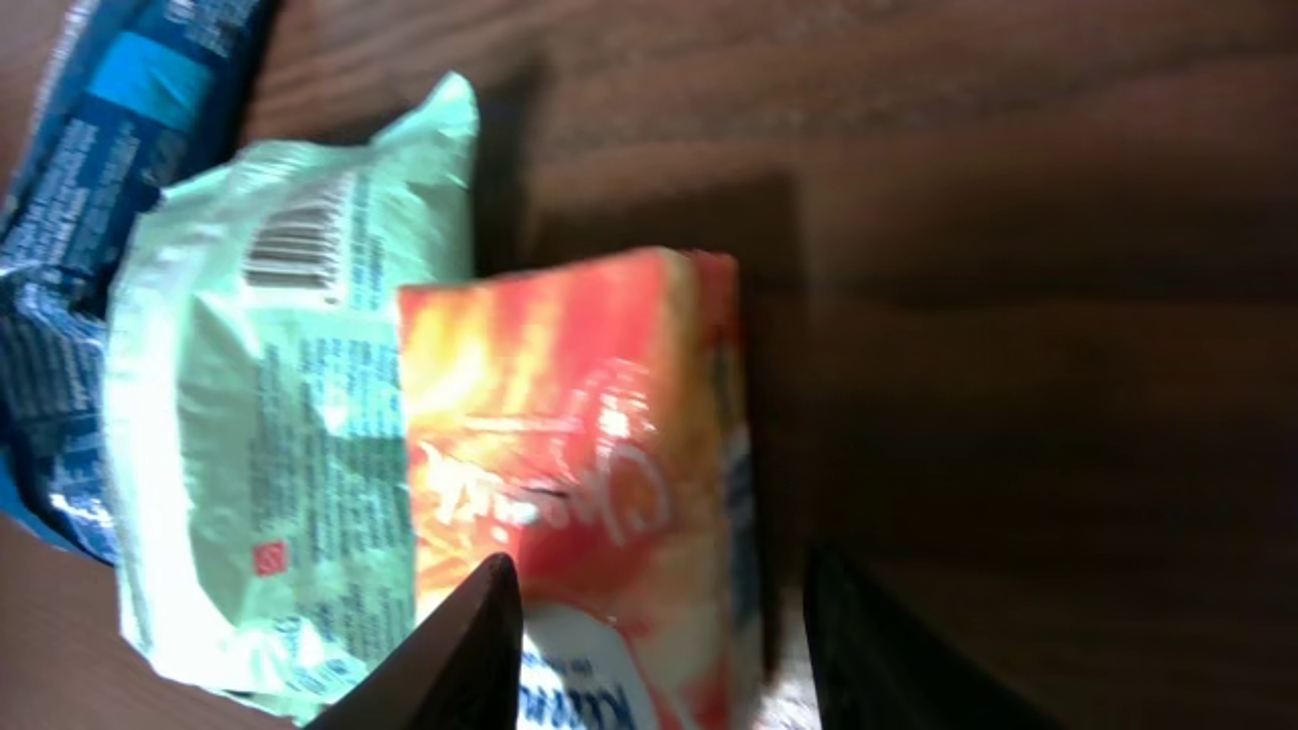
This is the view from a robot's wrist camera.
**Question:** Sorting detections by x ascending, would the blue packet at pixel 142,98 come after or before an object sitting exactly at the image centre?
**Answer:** Before

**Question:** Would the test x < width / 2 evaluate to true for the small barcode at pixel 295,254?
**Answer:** Yes

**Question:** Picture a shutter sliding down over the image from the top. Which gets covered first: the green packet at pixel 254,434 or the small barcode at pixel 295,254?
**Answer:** The small barcode

